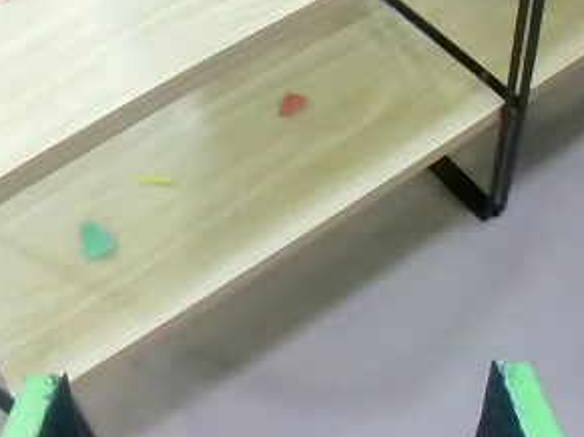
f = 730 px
Relative to the camera, the spot at pixel <556, 205> sits at a depth of 65 cm.
In camera coordinates, the spot at pixel <265, 45> has a depth of 33 cm.
Out of the spot at pixel <211, 333> and the spot at pixel <271, 41>, closest to the camera is the spot at pixel <271, 41>.
As for the spot at pixel <408, 279> and the spot at pixel <213, 63>, the farther away is the spot at pixel <408, 279>.
The distance from the spot at pixel <550, 291> to the spot at pixel <271, 41> is 39 cm.
The spot at pixel <550, 291> lies at roughly 60 cm from the camera.
As the crow flies, the spot at pixel <265, 45> to the spot at pixel <408, 279> is 34 cm.
In the real scene, the spot at pixel <211, 333> and the spot at pixel <213, 63> are separated by 34 cm, point to point.
